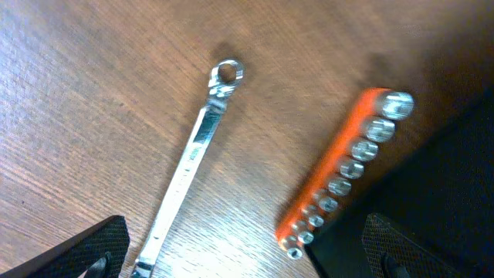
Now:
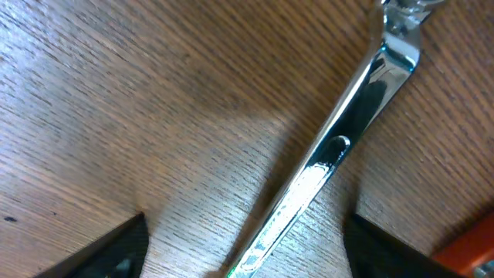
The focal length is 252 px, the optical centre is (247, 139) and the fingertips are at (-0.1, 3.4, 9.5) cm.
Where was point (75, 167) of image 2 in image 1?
[46, 167]
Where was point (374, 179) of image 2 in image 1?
[230, 174]
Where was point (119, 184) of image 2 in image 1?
[74, 179]
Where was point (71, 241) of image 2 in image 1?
[30, 225]
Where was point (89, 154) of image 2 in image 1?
[58, 158]
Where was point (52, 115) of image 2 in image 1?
[39, 134]
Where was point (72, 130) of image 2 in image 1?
[50, 143]
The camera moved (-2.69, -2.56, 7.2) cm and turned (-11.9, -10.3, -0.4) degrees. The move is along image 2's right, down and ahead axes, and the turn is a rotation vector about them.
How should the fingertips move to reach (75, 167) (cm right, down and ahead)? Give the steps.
In image 1: (46, 167)
Lens distortion: small
With the camera's turn undone = (46, 167) rotated by (11.9, 10.3, 0.4) degrees = (112, 113)
Parallax in y = 113 − 167 = -54 px
Pixels from centre = 113 − 139 = -26 px
Depth = (focal length × move down − pixels from centre × move ahead) / parallax = (252 × (-2.56) − (-26) × 7.2) / (-54) = (-645.12 − (-187.2)) / (-54) = -457.92 / (-54) = 8.5 cm
Right of the camera = (x − centre x) × depth / focal length = (75 − 247) × 8.5 / 252 = -5.8 cm
Down from the camera = (y − centre y) × depth / focal length = (167 − 139) × 8.5 / 252 = 0.9 cm
From the fingertips = (right, down, depth) − fingertips = (-5.8, 0.9, 8.5) − (-0.1, 3.4, 9.5) = (-5.7, -2.5, -1.0) cm
Between the fingers? no
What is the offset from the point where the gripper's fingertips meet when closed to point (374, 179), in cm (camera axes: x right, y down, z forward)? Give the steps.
In image 1: (230, 174)
Lens distortion: small
With the camera's turn undone = (230, 174) rotated by (11.9, 10.3, 0.4) degrees = (276, 121)
Parallax in x = 276 − 374 = -98 px
Pixels from centre = 276 − 247 = 29 px
Depth = (focal length × move right − pixels from centre × move ahead) / parallax = (252 × (-2.69) − 29 × 7.2) / (-98) = (-677.88 − 208.8) / (-98) = -886.68 / (-98) = 9.0 cm
Right of the camera = (x − centre x) × depth / focal length = (374 − 247) × 9.0 / 252 = 4.5 cm
Down from the camera = (y − centre y) × depth / focal length = (179 − 139) × 9.0 / 252 = 1.4 cm
From the fingertips = (right, down, depth) − fingertips = (4.5, 1.4, 9.0) − (-0.1, 3.4, 9.5) = (4.6, -2.0, -0.5) cm
Between the fingers? no
